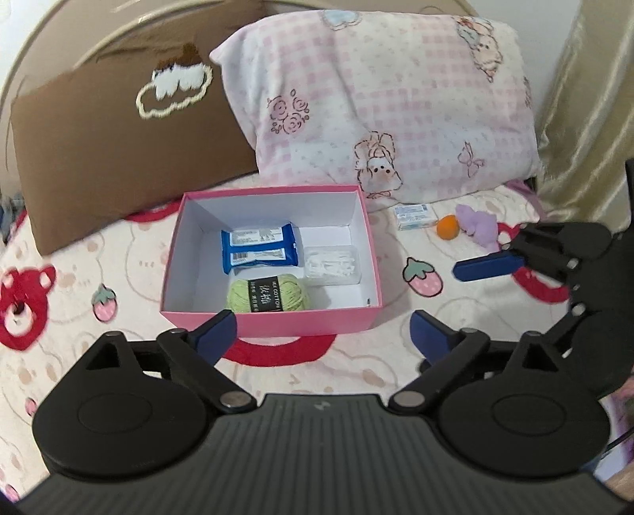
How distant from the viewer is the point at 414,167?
52.4cm

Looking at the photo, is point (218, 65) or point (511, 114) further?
point (511, 114)

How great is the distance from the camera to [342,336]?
431 millimetres

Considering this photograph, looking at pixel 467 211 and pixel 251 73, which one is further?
pixel 467 211

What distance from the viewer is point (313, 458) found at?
4.3 cm

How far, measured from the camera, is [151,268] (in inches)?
18.93

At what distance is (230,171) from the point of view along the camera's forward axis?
1.796 feet

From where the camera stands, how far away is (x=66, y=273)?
1.490 ft

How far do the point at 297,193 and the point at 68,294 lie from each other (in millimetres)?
507

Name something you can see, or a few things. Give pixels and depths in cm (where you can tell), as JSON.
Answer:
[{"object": "orange ball", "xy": [447, 227], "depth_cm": 51.2}, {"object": "green yarn ball", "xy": [269, 295], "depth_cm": 38.6}, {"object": "pink checked pillow", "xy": [396, 99], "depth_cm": 46.7}, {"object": "clear plastic case", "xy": [333, 265]}, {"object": "purple plush toy", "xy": [478, 226], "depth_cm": 50.6}, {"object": "pink box", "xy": [274, 319], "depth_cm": 35.4}]

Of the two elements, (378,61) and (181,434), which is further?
(378,61)

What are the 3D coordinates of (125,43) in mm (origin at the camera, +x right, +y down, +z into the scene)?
(-374, -388, 376)

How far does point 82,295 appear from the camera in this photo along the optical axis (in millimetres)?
436

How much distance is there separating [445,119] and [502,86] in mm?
168

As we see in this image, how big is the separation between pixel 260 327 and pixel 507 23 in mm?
882

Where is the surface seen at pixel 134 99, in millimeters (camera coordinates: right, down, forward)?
(-333, -262, 412)

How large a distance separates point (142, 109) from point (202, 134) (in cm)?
12.9

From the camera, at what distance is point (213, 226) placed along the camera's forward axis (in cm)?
50.8
